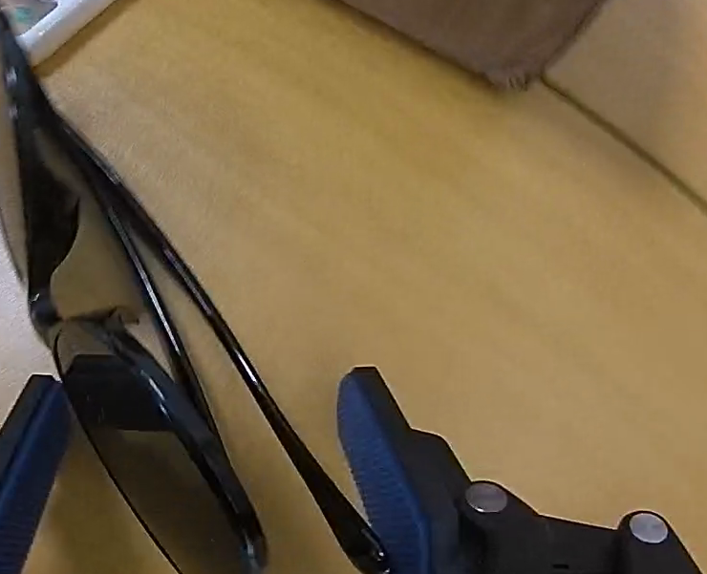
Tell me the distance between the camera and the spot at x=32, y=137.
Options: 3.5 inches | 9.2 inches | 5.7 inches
3.5 inches
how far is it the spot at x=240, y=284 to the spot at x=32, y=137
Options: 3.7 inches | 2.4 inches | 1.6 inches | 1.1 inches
2.4 inches
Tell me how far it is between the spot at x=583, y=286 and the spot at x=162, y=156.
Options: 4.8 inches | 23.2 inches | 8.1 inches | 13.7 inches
4.8 inches
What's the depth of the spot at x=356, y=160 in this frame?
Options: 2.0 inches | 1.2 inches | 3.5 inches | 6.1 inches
6.1 inches
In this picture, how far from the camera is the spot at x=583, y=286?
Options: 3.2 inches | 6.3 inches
6.3 inches
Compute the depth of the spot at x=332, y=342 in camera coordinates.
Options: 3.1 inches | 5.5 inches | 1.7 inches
5.5 inches
